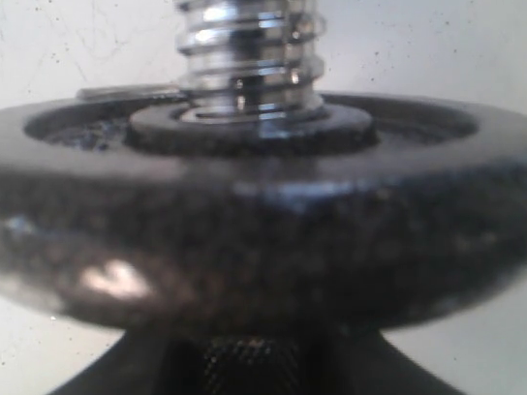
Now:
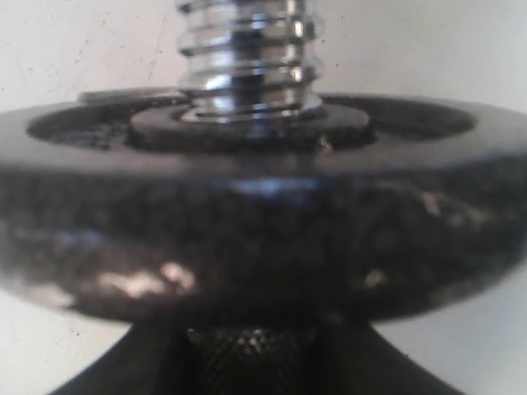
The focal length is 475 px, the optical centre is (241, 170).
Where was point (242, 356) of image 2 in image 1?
moved
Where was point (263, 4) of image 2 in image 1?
moved
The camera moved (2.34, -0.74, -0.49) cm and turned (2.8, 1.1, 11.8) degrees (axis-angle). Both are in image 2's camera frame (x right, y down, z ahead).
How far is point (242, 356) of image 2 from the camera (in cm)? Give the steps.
Same point in image 1: it moved, so can't triangulate
Estimated depth ~ 7.8 cm
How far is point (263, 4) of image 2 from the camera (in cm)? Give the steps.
Same point in image 1: it moved, so can't triangulate
Estimated depth ~ 8.4 cm
